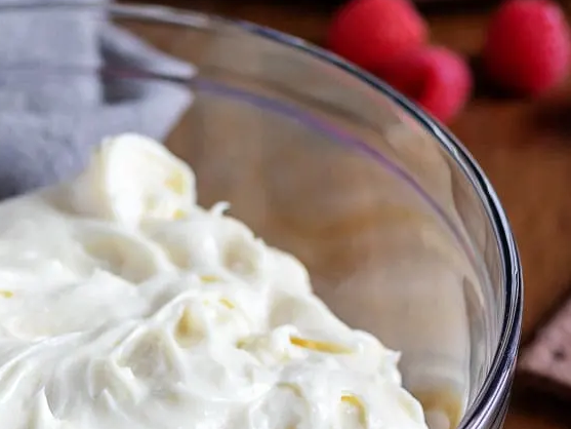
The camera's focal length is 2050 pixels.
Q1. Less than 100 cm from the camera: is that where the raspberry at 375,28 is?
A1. yes

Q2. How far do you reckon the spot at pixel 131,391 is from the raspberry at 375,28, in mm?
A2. 143

